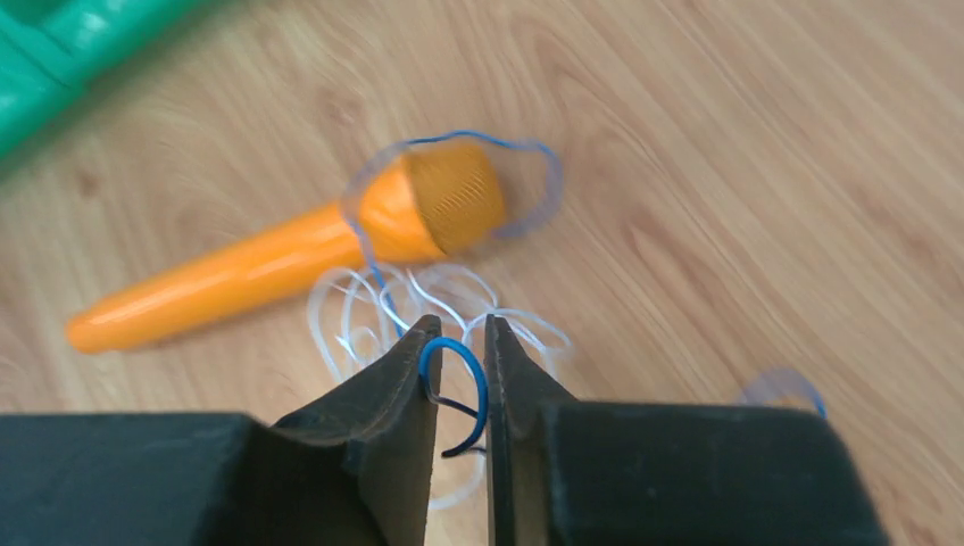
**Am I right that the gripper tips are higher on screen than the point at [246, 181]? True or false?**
False.

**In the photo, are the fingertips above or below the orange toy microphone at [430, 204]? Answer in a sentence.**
In the photo, the fingertips are below the orange toy microphone at [430, 204].

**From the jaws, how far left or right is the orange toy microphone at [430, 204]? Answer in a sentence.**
Taken left-right from the claw, the orange toy microphone at [430, 204] is located 0.013 meters left.

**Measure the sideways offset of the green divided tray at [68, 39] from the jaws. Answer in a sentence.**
The TCP must translate sideways to align with the green divided tray at [68, 39], by 0.215 meters left.

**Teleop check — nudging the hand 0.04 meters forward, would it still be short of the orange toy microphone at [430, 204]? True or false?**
True

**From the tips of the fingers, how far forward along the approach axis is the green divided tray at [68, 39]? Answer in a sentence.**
Along the gripper's pointing direction, the green divided tray at [68, 39] lies ahead of the fingertips by 0.180 meters.

